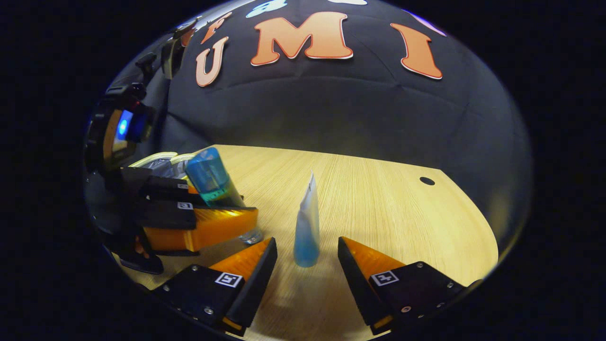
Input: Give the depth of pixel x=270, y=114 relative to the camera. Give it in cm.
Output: 52.2 cm.
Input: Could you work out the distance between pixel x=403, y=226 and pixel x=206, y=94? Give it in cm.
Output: 89.9 cm.
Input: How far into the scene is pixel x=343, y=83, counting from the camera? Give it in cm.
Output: 37.5 cm.
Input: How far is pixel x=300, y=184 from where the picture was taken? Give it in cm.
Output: 35.9 cm.
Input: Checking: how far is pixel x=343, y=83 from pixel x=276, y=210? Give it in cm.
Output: 43.7 cm.
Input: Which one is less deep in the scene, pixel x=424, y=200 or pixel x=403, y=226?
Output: Pixel x=403, y=226.
